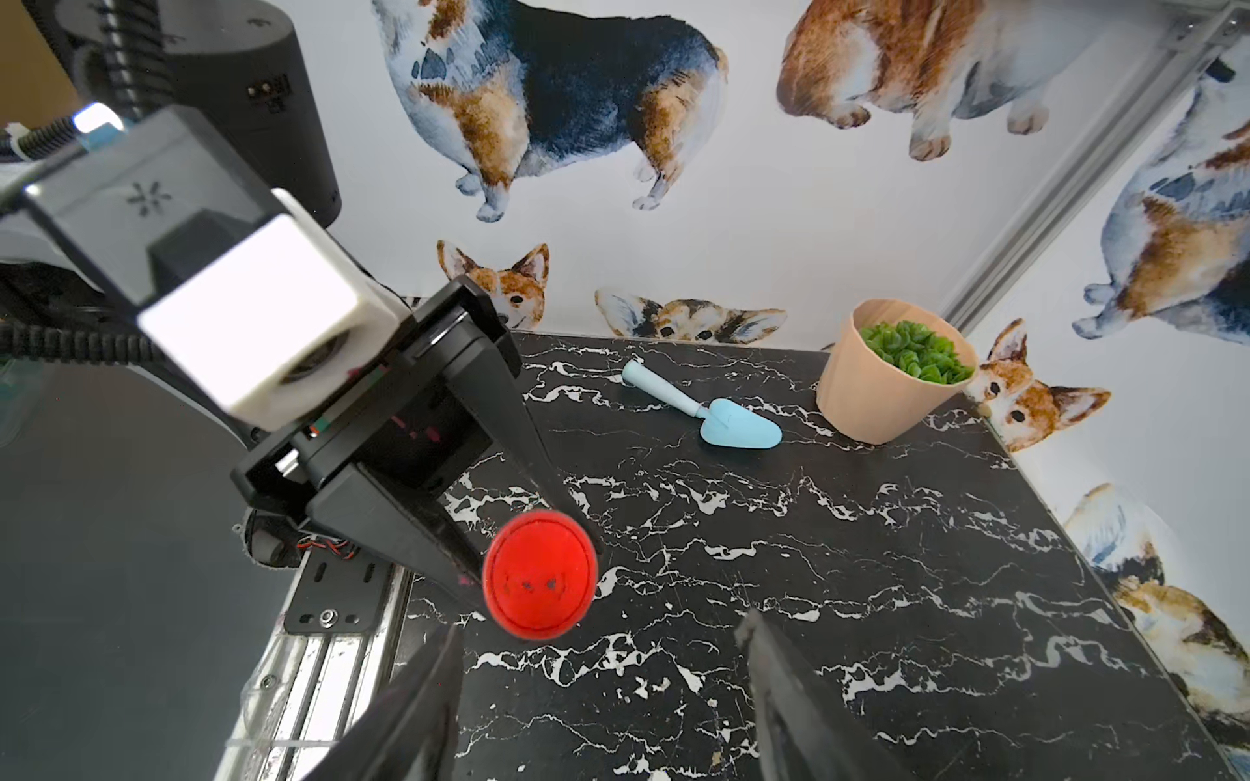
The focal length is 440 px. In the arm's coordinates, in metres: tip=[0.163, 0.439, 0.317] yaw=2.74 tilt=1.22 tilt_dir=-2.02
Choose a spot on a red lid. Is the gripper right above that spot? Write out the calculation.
Red lid: pixel (540, 573)
Going straight down, the gripper lands at: (554, 776)
Offset right in the picture ≈ -0.018 m
Offset up in the picture ≈ 0.021 m
Picture right, in the arm's axes = (cos(yaw), sin(yaw)) = (cos(2.74), sin(2.74)) = (-0.920, 0.391)
Picture up, in the arm's axes = (-sin(yaw), cos(yaw)) = (-0.391, -0.920)
Move = offset right × picture right + offset up × picture up = -0.018 × (-0.920, 0.391) + 0.021 × (-0.391, -0.920) = (0.008, -0.026) m
New position = tip + move = (0.163, 0.439) + (0.008, -0.026) = (0.171, 0.413) m
Distance to move = √(0.008² + (-0.026)²) = 0.027 m
Lined up (within 0.02 m)? 0.027 ≥ 0.02, so no
